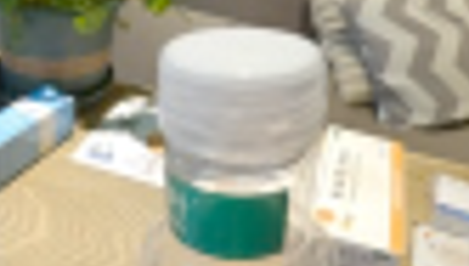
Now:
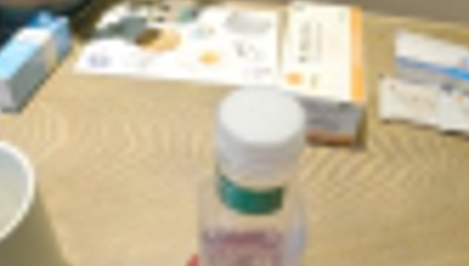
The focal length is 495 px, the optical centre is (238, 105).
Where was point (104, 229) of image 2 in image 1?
out of view
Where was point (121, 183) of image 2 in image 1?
out of view
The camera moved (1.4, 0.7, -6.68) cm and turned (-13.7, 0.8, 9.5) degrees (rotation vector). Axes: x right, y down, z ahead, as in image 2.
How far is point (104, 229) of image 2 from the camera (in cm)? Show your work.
Match in image 1: out of view, so can't triangulate
Estimated depth ≈ 35.5 cm
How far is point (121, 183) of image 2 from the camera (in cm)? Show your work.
Match in image 1: out of view, so can't triangulate
Estimated depth ≈ 39.1 cm
